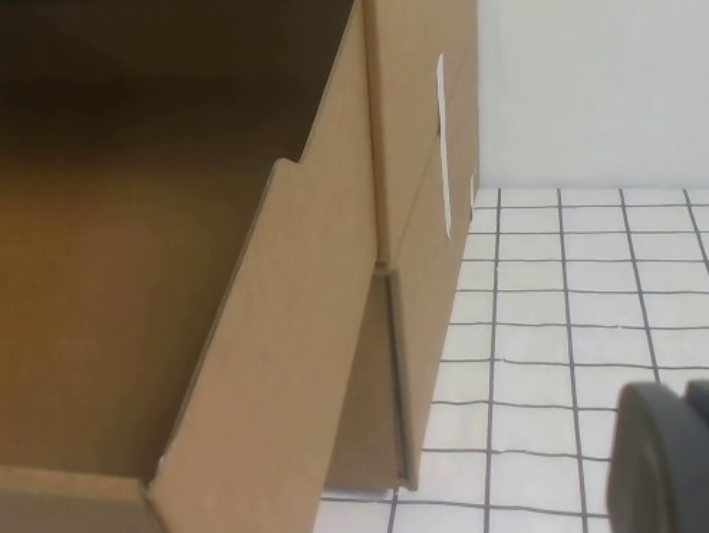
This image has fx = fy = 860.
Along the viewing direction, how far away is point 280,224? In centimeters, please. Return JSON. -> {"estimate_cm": 24.4}
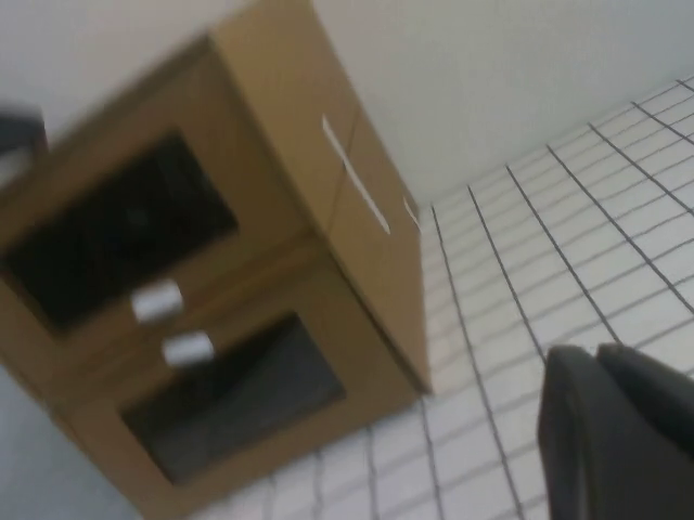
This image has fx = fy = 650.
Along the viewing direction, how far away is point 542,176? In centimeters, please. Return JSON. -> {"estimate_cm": 70.1}
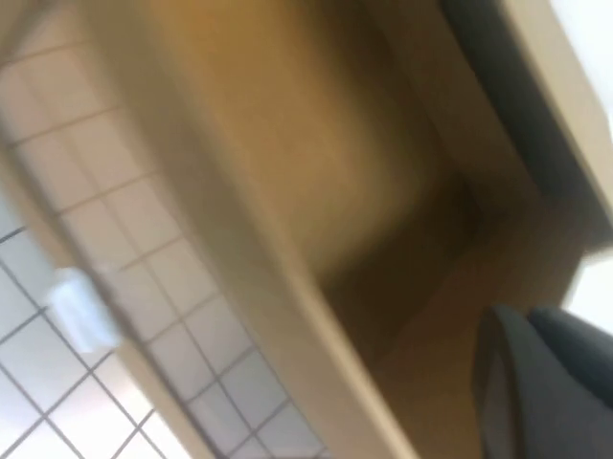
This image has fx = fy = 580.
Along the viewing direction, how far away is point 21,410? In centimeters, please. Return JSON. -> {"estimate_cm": 32.9}
